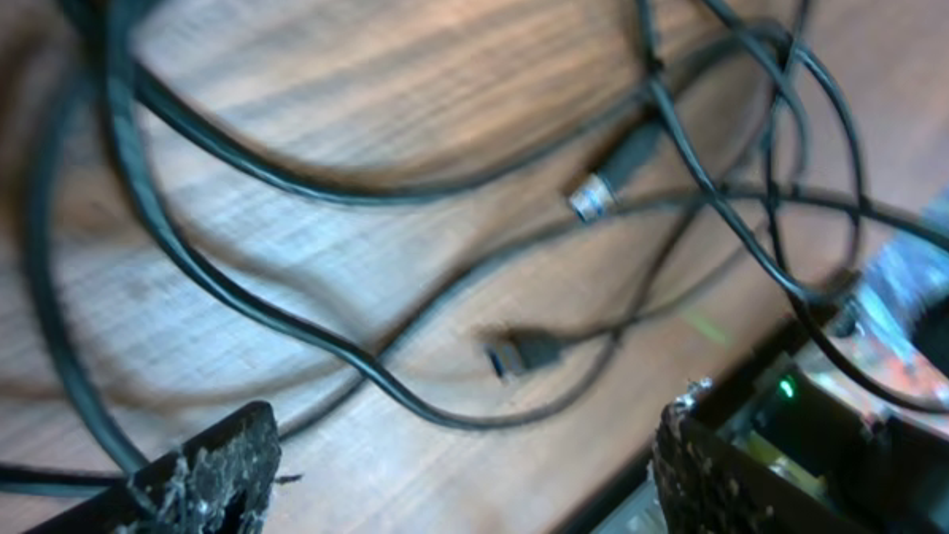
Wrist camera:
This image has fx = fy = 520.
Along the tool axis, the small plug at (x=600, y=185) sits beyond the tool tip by 0.086 meters.
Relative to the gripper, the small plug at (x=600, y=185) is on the right.
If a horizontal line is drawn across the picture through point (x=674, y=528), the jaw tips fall above it.
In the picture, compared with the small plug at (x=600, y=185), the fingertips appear lower.
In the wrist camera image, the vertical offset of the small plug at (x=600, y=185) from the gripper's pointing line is 0.018 meters up.
